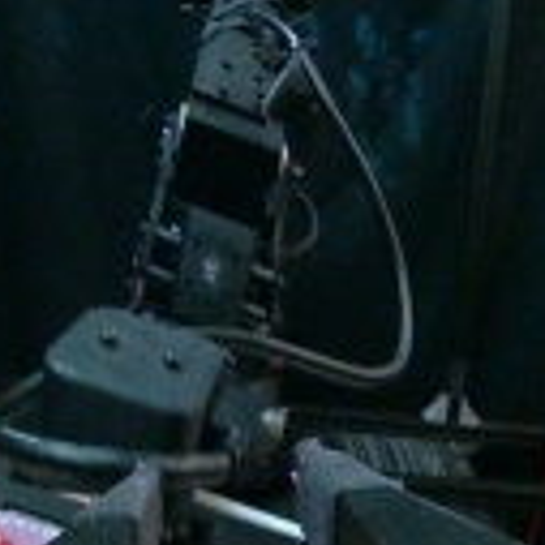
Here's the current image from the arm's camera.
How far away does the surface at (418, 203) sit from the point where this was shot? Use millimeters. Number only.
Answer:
913
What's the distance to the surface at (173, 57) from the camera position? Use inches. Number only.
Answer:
35.8
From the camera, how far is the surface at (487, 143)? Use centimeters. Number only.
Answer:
89.5
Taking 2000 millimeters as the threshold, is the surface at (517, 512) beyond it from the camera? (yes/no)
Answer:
no
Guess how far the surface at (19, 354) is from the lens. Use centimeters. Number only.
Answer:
94.4
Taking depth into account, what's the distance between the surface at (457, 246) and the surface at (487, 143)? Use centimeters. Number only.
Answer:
10.3
